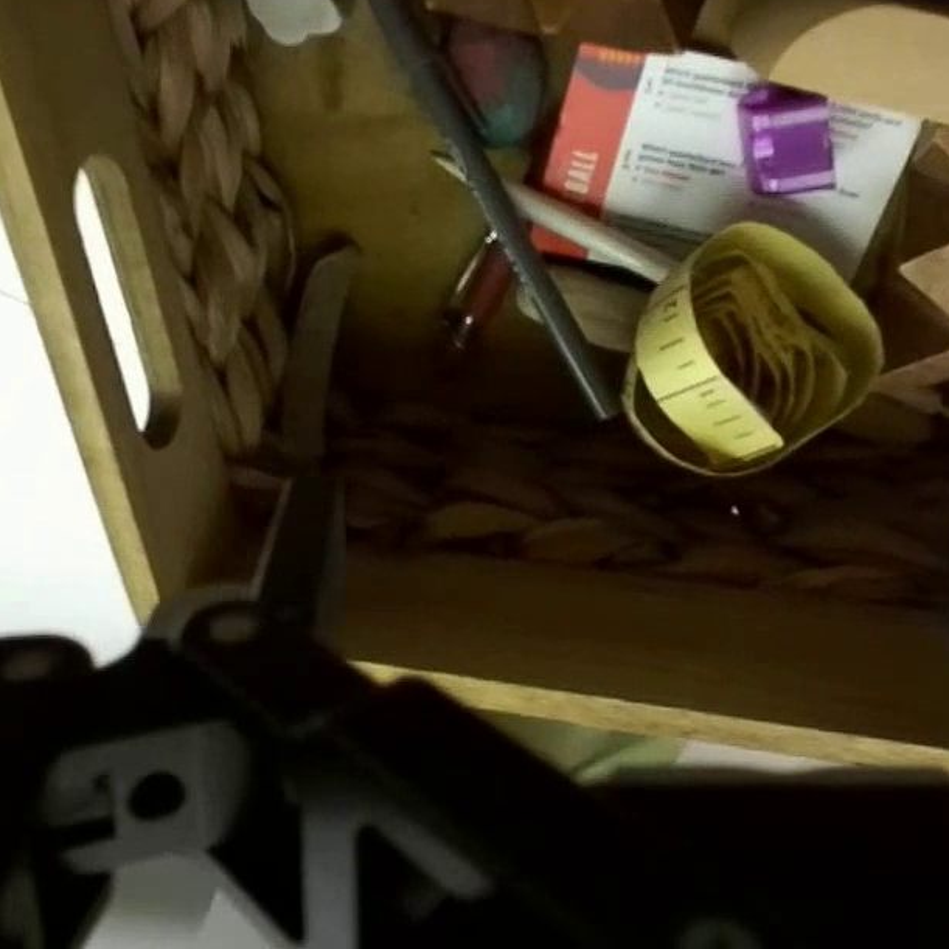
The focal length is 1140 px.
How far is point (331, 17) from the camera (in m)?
0.302
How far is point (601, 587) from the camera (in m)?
0.303
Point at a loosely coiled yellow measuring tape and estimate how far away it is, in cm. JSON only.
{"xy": [755, 361], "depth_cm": 29.7}
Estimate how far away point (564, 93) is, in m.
0.306
